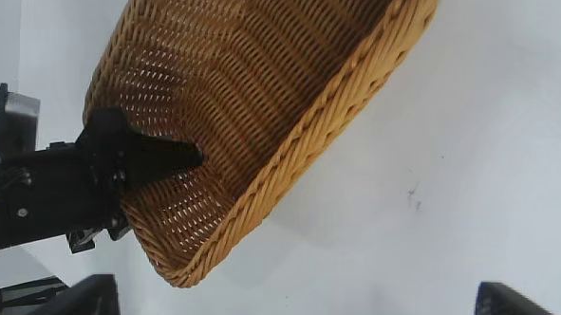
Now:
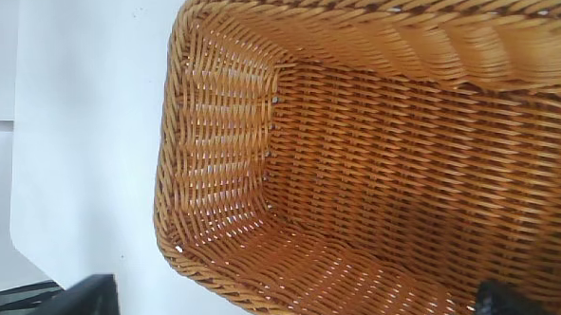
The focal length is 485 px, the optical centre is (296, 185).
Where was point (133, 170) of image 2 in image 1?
hidden
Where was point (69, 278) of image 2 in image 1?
[72, 275]
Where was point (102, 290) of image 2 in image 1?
on the gripper
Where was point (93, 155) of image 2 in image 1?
hidden
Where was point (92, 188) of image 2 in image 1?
hidden
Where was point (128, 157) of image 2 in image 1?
hidden
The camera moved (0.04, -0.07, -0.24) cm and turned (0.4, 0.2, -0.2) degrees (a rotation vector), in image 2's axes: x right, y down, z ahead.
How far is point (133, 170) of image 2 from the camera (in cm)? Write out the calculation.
Same point in image 1: hidden, so can't triangulate
Depth ~ 48.7 cm
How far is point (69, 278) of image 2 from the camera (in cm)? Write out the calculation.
Same point in image 1: (72, 275)
Lens distortion: small
With the camera's turn undone = (72, 275) rotated by (-0.4, -0.2, 0.2) degrees = (69, 278)
Parallax in x = 69 - 69 = 0 px, too small to triangulate
Depth ~ 56.7 cm
